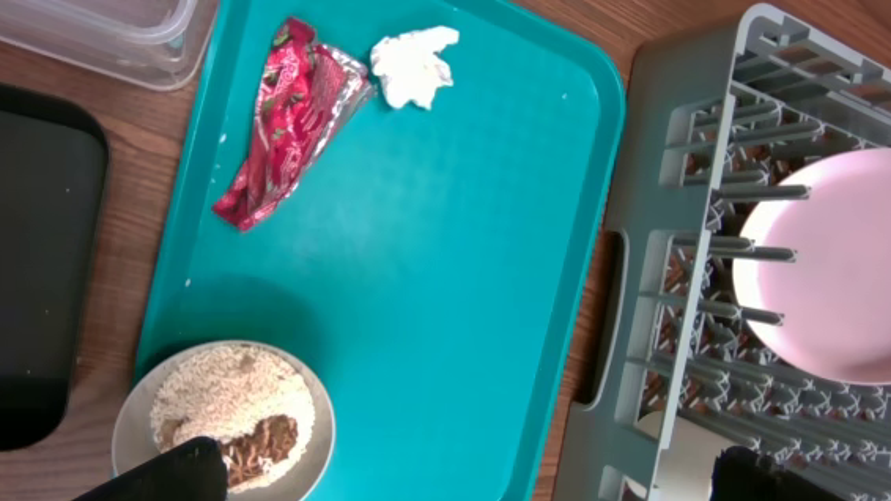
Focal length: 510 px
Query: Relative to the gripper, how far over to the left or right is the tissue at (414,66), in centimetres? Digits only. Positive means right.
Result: -4
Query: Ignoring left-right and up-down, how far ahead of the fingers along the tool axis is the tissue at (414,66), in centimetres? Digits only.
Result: 30
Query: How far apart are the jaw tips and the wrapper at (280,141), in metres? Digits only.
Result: 0.28
